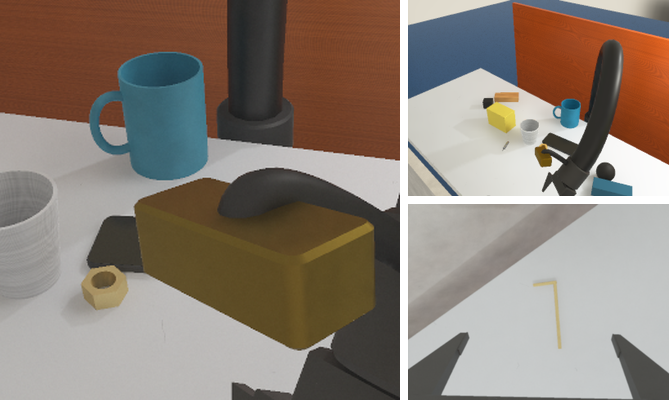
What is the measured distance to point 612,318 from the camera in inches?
8.95

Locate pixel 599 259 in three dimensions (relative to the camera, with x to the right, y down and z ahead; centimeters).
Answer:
(7.7, -5.3, 24.2)

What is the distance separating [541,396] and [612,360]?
0.316 ft

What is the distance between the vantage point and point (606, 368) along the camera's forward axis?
22.2 centimetres

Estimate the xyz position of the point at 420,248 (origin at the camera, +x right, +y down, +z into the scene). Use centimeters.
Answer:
(-17.6, -8.1, 30.0)

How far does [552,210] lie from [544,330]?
24.7 centimetres

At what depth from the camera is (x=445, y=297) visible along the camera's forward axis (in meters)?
0.452

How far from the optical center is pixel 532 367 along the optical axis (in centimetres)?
24.8

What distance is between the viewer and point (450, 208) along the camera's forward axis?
26.9cm

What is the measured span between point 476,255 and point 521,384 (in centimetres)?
25.1

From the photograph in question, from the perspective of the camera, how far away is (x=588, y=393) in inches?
8.80

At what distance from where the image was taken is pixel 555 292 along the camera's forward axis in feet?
0.817

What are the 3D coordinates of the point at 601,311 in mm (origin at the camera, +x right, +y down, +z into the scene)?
(76, 11, 232)

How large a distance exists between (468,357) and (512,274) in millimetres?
131

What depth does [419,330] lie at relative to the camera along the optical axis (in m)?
0.522

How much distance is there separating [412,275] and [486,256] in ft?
0.438

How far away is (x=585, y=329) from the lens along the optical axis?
0.235 m
